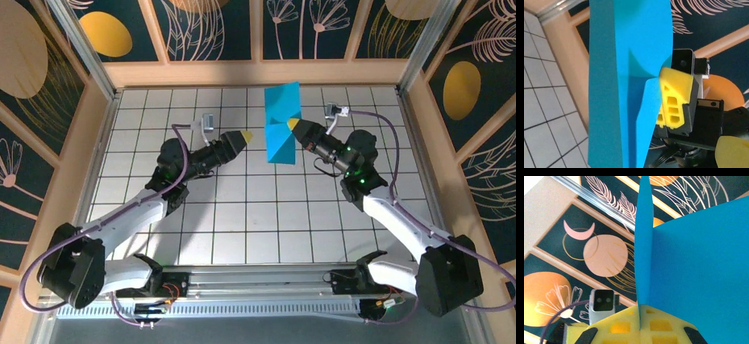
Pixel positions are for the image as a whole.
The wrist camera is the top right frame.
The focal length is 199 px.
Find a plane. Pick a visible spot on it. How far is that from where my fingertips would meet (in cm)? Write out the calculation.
Where the fingertips would meet: at (618, 146), depth: about 9.4 cm
Plane: at (626, 77), depth: about 14.7 cm
Ahead = object depth - fingertip depth = 14.7 - 9.4 = 5.3 cm
Right of the fingertips: about 0.7 cm
Down from the fingertips: about -3.2 cm
Total distance = sqrt(ahead^2 + right^2 + down^2) = sqrt(5.3^2 + 0.7^2 + (-3.2)^2) = 6.2 cm
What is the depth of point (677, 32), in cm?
70.2
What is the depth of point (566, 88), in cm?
72.1
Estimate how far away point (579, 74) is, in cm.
79.6
